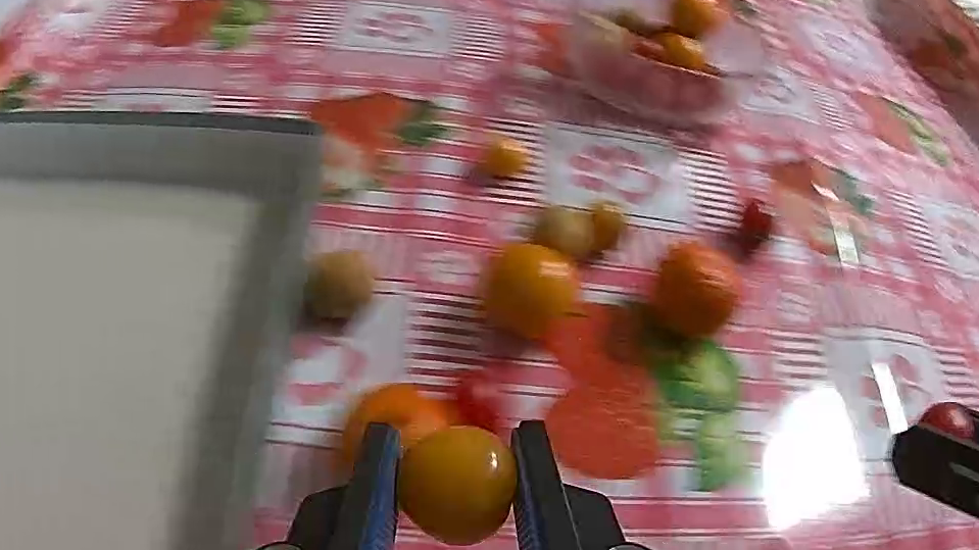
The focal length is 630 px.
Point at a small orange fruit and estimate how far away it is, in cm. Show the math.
Location: (527, 283)
Endpoints: (486, 275), (573, 306)
Span in the image = sqrt((573 - 486)^2 + (306 - 275)^2) = 92 px
True span ≈ 3.4 cm
Distance from the camera = focal length * true span / span in the image = 630 * 3.4 / 92 = 23.3 cm
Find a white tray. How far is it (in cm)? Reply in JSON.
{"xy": [28, 407], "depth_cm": 19.3}
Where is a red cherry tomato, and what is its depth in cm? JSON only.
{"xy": [476, 398], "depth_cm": 20.0}
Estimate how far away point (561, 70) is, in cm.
36.9
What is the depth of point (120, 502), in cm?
17.8
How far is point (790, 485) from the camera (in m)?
0.205
